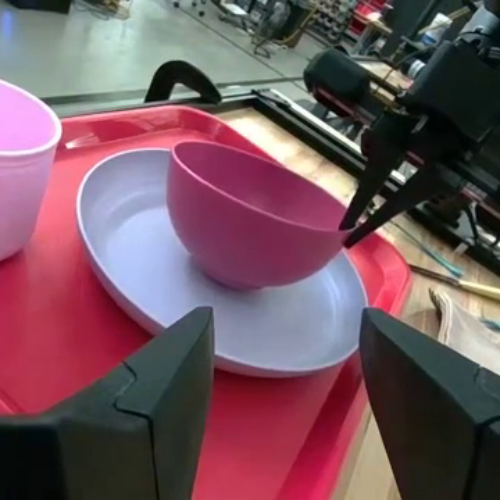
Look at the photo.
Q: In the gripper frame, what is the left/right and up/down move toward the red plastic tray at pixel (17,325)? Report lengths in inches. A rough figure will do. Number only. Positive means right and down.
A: (-6, 3)
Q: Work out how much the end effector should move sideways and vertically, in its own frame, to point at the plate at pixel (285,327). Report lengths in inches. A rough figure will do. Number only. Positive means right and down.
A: (1, 5)
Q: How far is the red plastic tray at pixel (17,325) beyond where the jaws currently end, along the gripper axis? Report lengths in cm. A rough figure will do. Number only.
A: 14
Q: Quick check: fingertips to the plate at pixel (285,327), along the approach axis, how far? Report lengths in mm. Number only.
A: 225
